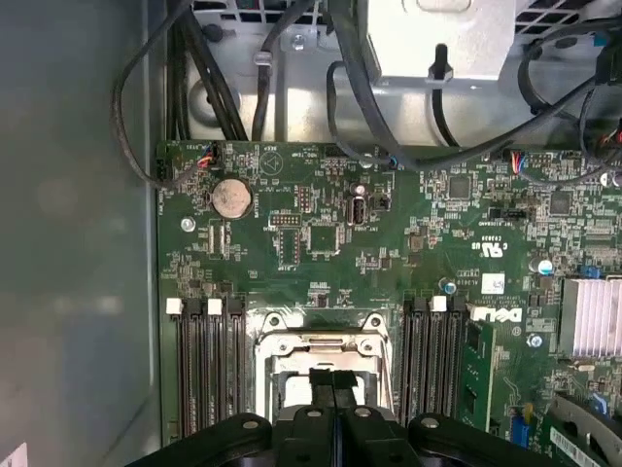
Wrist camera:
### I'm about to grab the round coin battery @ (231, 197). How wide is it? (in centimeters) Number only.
2.1

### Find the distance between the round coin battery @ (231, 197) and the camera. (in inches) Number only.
7.9

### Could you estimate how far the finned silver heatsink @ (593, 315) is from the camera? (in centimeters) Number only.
21.0

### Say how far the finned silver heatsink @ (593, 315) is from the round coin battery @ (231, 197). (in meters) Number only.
0.207

